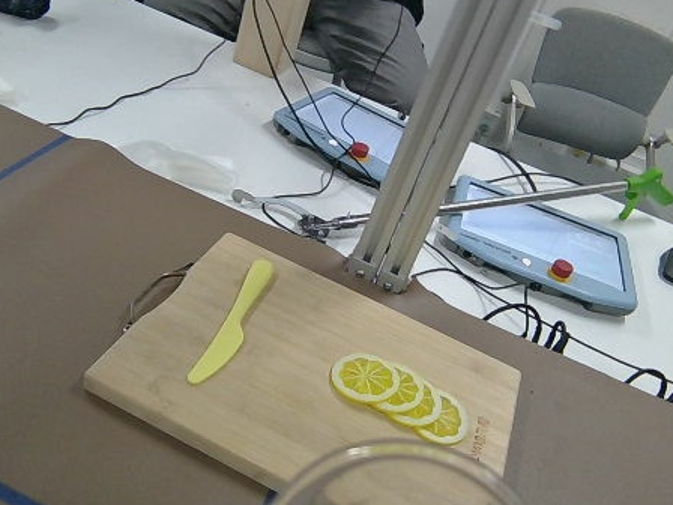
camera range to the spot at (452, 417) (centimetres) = 61
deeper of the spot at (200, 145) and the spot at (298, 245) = spot at (200, 145)
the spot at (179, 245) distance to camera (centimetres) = 71
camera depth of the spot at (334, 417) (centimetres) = 57
